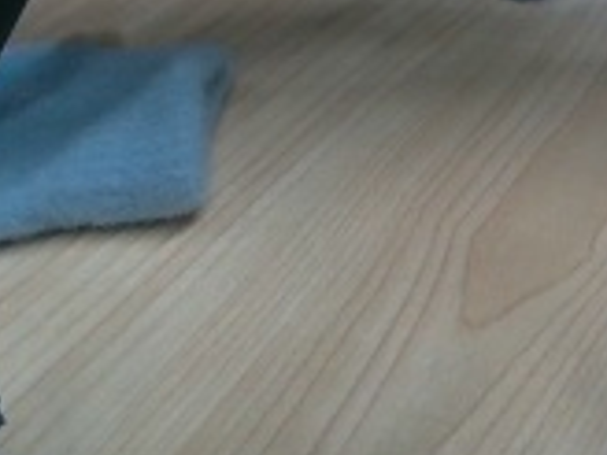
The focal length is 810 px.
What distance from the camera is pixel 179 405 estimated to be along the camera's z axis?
0.466 ft

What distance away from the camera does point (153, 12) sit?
0.778 feet

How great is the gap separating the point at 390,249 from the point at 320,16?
0.10 m

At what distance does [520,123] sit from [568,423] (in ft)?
0.28

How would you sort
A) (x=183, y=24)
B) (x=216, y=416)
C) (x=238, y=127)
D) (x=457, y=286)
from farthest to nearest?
(x=183, y=24), (x=238, y=127), (x=457, y=286), (x=216, y=416)

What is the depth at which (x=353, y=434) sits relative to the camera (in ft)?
0.45

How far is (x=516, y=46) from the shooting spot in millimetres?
225

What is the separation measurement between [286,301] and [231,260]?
0.02 metres

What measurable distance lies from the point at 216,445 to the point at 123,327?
3.2 cm

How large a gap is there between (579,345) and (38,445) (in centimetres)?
10.0

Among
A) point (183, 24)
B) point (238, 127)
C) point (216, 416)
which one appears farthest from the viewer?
point (183, 24)

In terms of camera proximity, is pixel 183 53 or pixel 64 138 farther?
pixel 183 53

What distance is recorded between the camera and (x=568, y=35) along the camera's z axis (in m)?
0.23

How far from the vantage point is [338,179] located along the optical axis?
7.29 inches

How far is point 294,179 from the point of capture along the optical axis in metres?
0.18

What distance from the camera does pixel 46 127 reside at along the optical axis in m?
0.18

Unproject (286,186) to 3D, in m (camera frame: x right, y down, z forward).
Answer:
(-0.004, -0.009, 0.183)

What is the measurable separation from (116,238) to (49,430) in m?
0.05

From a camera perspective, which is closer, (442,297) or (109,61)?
(442,297)

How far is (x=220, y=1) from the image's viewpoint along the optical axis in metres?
0.24

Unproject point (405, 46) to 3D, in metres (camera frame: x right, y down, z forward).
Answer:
(0.028, -0.050, 0.224)

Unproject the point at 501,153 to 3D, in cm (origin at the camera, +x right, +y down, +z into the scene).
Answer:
(4.7, -1.7, 19.1)
